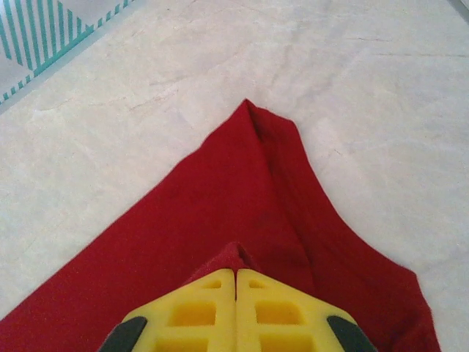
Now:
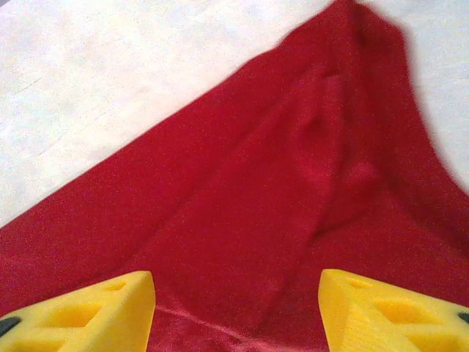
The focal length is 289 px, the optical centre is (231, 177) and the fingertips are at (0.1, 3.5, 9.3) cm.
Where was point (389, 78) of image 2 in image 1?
[291, 162]
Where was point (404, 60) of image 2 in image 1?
[300, 146]
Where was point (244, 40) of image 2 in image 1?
[175, 144]
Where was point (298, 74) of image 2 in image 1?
[222, 167]
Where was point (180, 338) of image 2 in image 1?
out of view
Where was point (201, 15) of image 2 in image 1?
[139, 127]
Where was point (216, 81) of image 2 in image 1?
[158, 179]
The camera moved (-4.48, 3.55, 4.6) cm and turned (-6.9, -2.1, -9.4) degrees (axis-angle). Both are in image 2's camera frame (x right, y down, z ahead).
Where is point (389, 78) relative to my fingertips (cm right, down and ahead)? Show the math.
In image 1: (291, 162)
Lens distortion: small
With the camera's turn undone = (291, 162) rotated by (6.9, 2.1, 9.4) degrees = (307, 138)
Disparity in x = 307 − 389 = -82 px
Pixels from centre = 307 − 231 = 76 px
Depth = (focal length × move right − pixels from centre × move ahead) ÷ disparity = (289 × (-4.48) − 76 × 4.6) ÷ (-82) = (-1294.72 − 349.6) ÷ (-82) = -1644.32 ÷ (-82) = 20.1 cm
Right of the camera ≈ 11.2 cm
Down from the camera ≈ -6.9 cm
Offset = (right, down, depth) − fingertips = (11.2, -6.9, 20.1) − (0.1, 3.5, 9.3) = (11.1, -10.4, 10.8) cm
Between the fingers? no
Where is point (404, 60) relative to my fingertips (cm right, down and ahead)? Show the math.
In image 1: (300, 146)
Lens distortion: small
With the camera's turn undone = (300, 146) rotated by (6.9, 2.1, 9.4) degrees = (320, 123)
Disparity in x = 320 − 404 = -84 px
Pixels from centre = 320 − 231 = 89 px
Depth = (focal length × move right − pixels from centre × move ahead) ÷ disparity = (289 × (-4.48) − 89 × 4.6) ÷ (-84) = (-1294.72 − 409.4) ÷ (-84) = -1704.12 ÷ (-84) = 20.3 cm
Right of the camera ≈ 12.4 cm
Down from the camera ≈ -8.3 cm
Offset = (right, down, depth) − fingertips = (12.4, -8.3, 20.3) − (0.1, 3.5, 9.3) = (12.3, -11.8, 11.0) cm
Between the fingers? no
